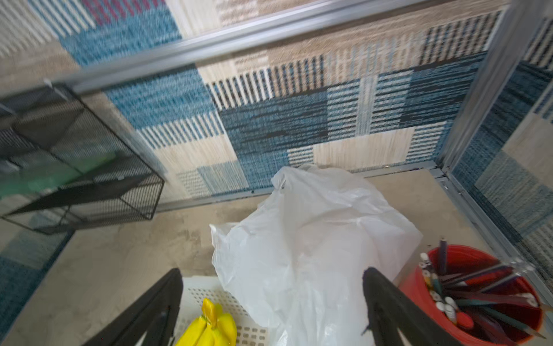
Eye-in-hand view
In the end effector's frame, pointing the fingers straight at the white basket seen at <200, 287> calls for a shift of 13.7 cm to the left and 25.3 cm down.
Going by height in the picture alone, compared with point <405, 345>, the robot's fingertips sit higher.
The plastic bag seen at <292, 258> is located 20.4 cm from the end effector's fingertips.
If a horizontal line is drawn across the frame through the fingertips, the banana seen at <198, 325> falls below it.
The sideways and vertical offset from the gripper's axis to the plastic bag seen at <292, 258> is 2.7 cm to the right and 14.6 cm down.
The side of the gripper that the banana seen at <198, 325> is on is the left.
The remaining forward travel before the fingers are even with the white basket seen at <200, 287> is 17.0 cm.
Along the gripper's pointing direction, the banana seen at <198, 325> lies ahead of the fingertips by 12.6 cm.
